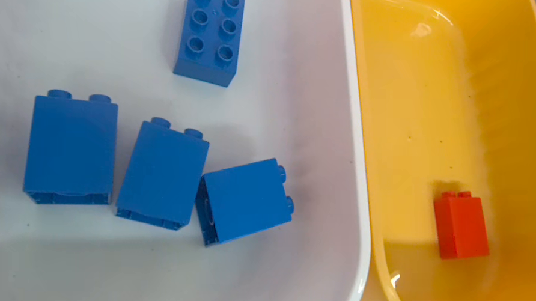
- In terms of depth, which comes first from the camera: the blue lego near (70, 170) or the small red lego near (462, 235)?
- the blue lego
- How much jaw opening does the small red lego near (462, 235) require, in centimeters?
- roughly 3.5 centimeters
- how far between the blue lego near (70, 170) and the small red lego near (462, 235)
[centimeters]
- roughly 23.3 centimeters
